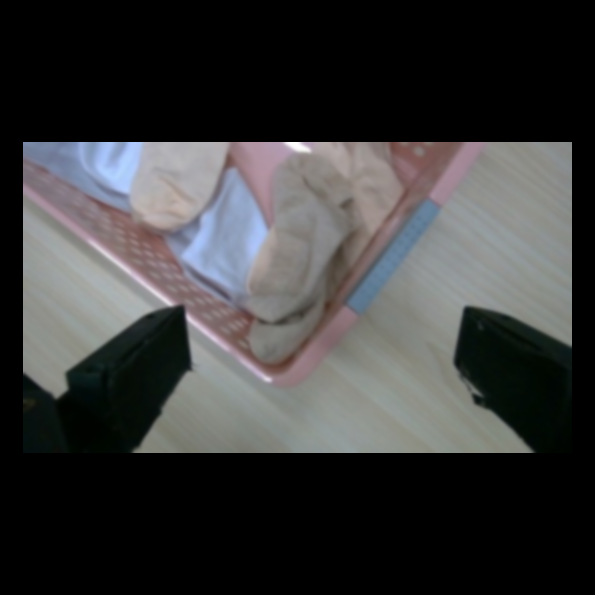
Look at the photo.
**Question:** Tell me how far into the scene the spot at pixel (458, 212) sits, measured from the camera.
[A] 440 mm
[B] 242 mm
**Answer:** [B] 242 mm

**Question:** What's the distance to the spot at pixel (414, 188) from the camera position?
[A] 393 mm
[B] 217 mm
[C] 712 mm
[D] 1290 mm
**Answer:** [B] 217 mm

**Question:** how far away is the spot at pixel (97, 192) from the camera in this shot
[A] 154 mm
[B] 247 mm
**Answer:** [B] 247 mm

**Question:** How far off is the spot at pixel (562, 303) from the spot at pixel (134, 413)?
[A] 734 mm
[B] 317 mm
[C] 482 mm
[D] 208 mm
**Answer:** [B] 317 mm

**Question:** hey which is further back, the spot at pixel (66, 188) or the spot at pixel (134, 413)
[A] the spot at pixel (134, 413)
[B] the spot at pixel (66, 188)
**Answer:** [B] the spot at pixel (66, 188)

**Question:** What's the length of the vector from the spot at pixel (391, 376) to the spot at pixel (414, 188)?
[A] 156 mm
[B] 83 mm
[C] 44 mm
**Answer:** [A] 156 mm

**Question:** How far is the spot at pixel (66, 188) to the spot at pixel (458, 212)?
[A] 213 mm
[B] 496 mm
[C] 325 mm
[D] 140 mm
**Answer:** [C] 325 mm

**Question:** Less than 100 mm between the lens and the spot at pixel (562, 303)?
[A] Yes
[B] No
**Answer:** [B] No

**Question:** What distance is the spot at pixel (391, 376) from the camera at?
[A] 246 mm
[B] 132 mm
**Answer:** [A] 246 mm

